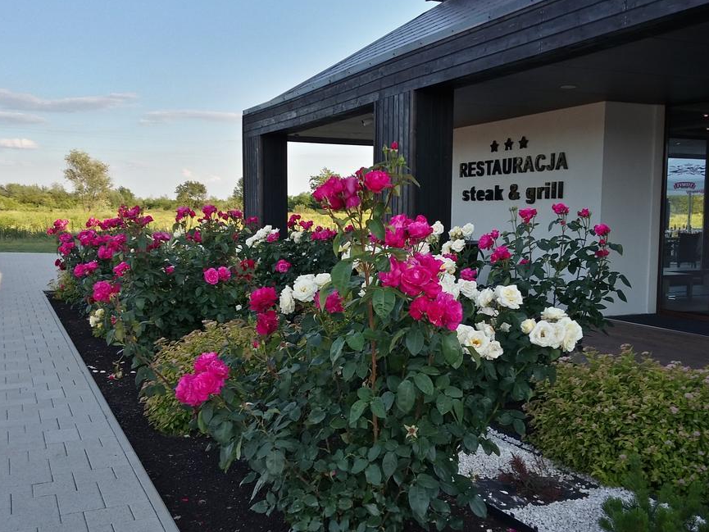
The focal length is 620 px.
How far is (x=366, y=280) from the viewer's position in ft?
7.41

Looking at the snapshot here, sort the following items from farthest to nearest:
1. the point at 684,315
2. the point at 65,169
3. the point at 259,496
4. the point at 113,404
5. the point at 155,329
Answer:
the point at 65,169 → the point at 684,315 → the point at 155,329 → the point at 113,404 → the point at 259,496

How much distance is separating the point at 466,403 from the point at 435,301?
601 millimetres

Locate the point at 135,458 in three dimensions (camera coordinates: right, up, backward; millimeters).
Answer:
(-1313, -1156, -3683)

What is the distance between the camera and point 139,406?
15.8 feet

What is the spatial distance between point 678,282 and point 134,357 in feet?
23.9

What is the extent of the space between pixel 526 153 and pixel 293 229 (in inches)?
165

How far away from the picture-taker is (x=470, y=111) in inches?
346

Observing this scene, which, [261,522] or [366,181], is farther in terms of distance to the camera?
[261,522]

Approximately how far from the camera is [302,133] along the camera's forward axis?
36.0ft

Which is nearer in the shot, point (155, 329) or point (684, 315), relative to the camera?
point (155, 329)

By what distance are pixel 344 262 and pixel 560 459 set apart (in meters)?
2.12

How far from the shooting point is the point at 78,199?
40.4 m

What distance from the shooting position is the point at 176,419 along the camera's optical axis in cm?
422

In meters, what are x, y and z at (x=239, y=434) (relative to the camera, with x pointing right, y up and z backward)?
(-0.45, -0.65, -2.40)

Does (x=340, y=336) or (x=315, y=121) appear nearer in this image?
(x=340, y=336)

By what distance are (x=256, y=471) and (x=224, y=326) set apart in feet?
8.65

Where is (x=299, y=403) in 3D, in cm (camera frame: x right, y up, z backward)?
(-22, -55, -248)

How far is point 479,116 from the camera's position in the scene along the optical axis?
30.8ft

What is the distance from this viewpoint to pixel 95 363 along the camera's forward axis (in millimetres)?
6221

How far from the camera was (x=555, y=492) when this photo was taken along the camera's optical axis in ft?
10.2

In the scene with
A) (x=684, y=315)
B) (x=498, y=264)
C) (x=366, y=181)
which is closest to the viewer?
(x=366, y=181)

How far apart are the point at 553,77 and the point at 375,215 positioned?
517 centimetres
